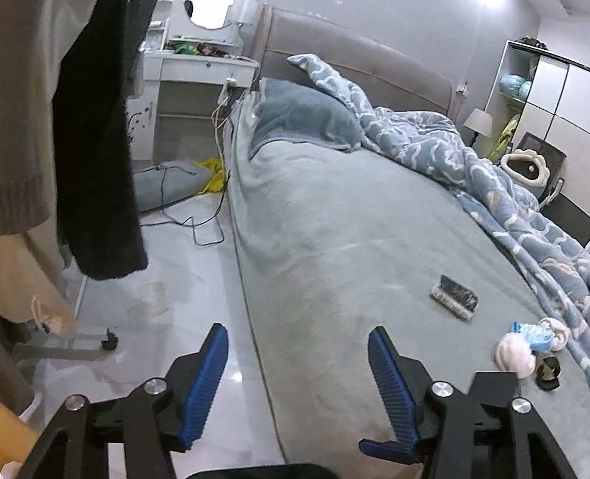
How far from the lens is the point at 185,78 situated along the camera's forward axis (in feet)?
3.979

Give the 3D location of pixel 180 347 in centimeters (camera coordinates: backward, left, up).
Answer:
(-68.0, 30.0, -27.7)

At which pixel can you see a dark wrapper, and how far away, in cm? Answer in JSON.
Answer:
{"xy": [454, 298], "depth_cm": 36.3}

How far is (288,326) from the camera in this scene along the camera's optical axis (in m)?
0.484

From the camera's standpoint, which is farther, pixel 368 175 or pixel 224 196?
pixel 224 196

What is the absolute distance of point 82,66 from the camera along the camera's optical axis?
0.273 meters

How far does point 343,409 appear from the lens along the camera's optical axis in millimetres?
308

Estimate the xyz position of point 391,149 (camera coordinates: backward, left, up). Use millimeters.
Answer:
(-1070, -379, 358)

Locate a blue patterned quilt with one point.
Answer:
[532, 207]

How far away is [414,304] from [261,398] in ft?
1.498

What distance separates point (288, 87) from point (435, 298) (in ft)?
3.614

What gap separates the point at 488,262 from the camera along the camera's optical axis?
1.782ft

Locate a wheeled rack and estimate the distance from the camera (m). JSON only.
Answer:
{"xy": [70, 353], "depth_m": 0.541}

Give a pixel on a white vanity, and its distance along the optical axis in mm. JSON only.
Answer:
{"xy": [200, 66], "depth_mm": 1203}

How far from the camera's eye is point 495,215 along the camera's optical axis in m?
0.702

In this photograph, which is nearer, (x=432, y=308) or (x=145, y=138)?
(x=432, y=308)

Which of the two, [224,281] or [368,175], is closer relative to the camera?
[368,175]

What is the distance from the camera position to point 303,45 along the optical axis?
1.402 metres

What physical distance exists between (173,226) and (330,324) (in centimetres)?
90.7

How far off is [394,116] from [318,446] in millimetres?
1716

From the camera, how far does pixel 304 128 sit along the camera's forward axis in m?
0.980

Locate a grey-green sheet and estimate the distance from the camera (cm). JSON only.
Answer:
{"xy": [347, 227], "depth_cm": 51.3}
